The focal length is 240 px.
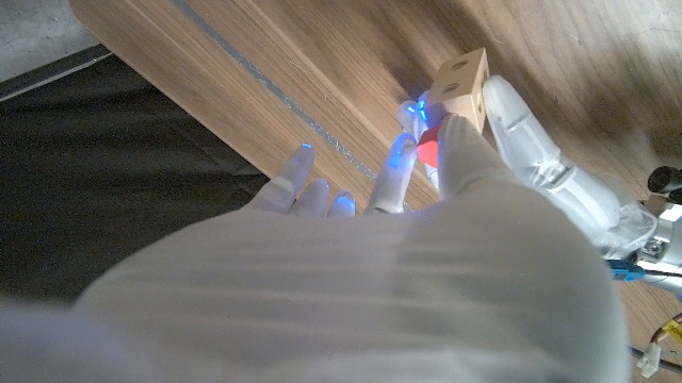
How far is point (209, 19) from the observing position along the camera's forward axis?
0.347 meters

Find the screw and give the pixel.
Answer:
(428,150)

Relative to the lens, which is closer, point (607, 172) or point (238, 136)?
point (607, 172)

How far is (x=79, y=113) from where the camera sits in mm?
454

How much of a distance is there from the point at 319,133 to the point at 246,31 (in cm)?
16.9

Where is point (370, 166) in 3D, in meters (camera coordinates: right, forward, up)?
(0.044, 0.429, 0.056)

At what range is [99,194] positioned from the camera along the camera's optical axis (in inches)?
17.27

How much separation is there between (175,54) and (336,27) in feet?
1.088

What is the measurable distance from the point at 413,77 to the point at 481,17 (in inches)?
3.20

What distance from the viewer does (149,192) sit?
0.478m

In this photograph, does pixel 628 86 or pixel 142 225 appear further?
pixel 142 225

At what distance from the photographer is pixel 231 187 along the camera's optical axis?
560mm

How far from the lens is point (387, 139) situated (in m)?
0.372

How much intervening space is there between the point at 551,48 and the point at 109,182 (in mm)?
688

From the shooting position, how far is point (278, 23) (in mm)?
310

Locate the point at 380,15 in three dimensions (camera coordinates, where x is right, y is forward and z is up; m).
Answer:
(0.038, 0.258, 0.185)

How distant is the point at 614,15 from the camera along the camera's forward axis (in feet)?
0.630

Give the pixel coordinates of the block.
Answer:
(465,85)
